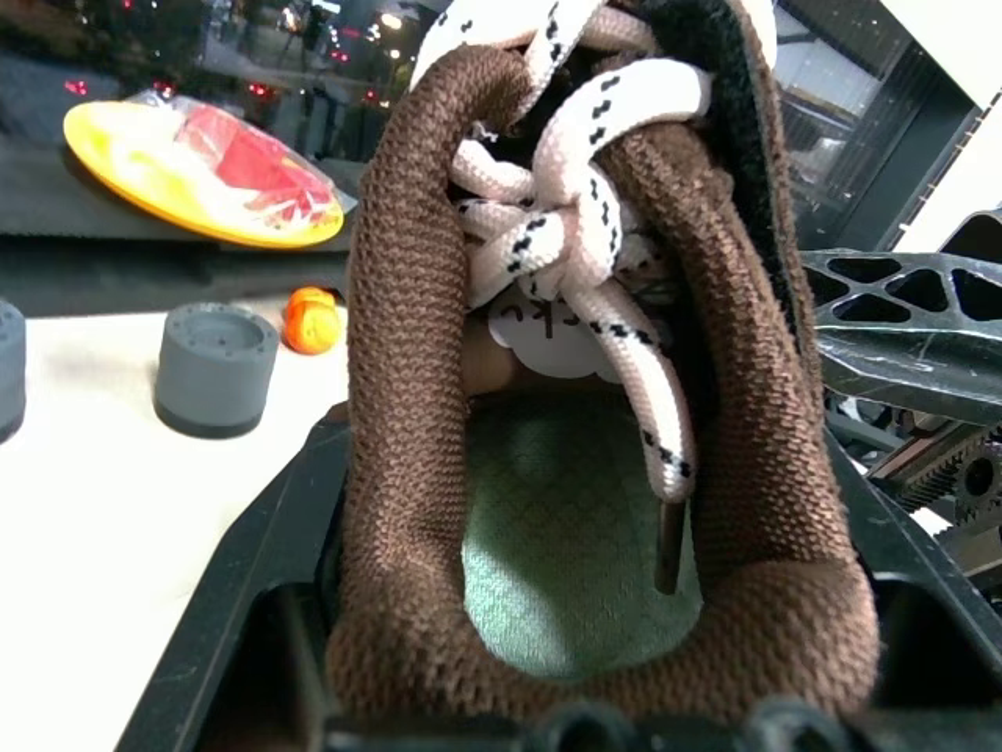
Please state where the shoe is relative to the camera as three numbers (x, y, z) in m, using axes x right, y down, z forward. (0.004, 0.014, 0.093)
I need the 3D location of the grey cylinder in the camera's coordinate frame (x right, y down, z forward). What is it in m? (-0.155, -0.016, 0.336)
